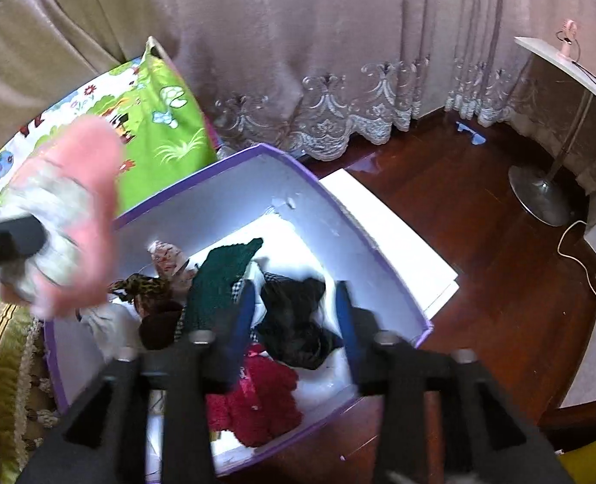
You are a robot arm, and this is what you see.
**Question:** The purple-rimmed white box @ (x=383, y=260) is how far from the camera? Round it.
**Answer:** 0.19 metres

**Question:** what is distance of the black velvet cloth @ (x=296, y=329) to the camera
Round it.
**Answer:** 0.17 metres

**Question:** which one closer to camera, the spot at pixel (x=357, y=251) or the spot at pixel (x=280, y=82)?
**Answer:** The spot at pixel (x=357, y=251)

